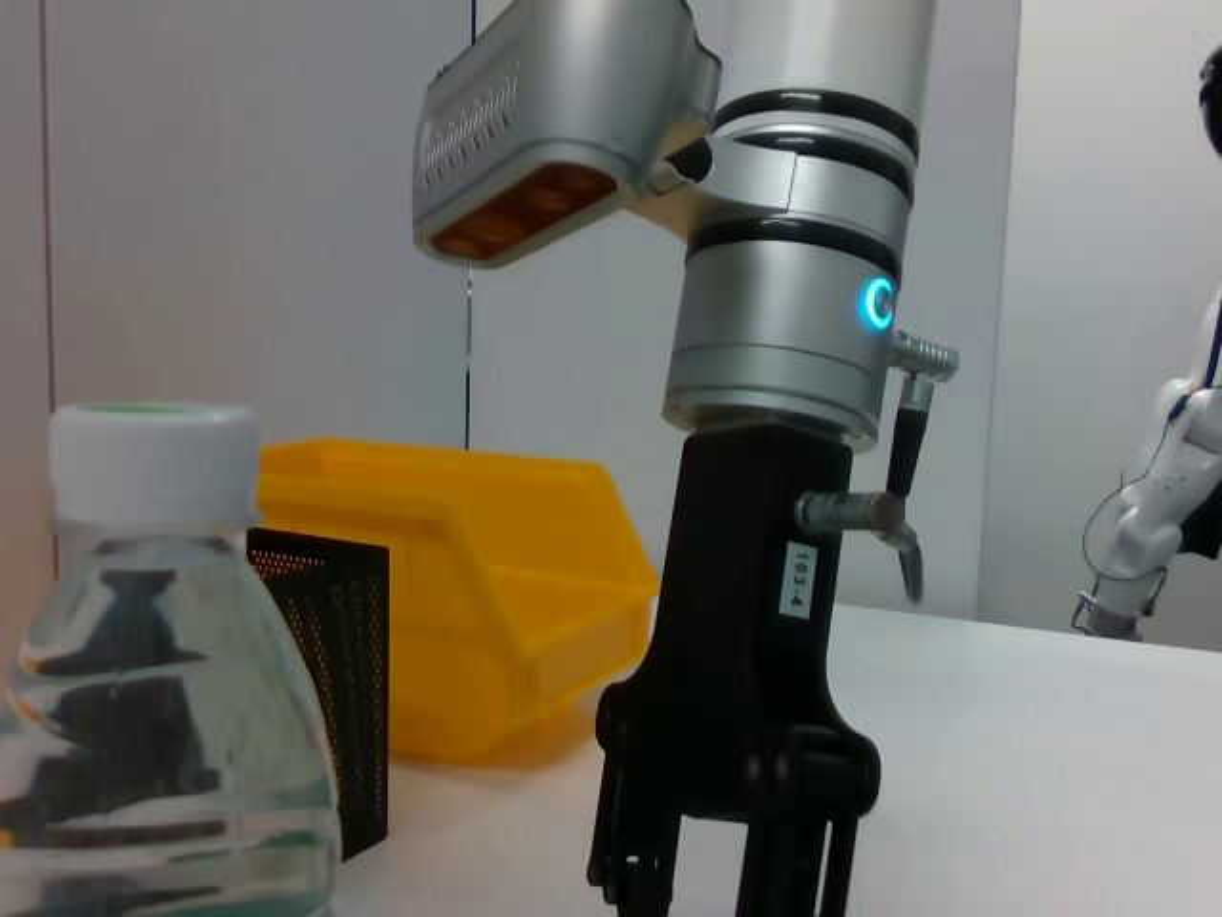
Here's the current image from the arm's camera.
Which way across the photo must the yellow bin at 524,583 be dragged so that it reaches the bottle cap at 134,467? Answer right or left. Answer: left
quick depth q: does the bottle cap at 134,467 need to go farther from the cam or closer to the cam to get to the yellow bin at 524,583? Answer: farther
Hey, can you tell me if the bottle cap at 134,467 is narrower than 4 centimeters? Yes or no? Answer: Yes
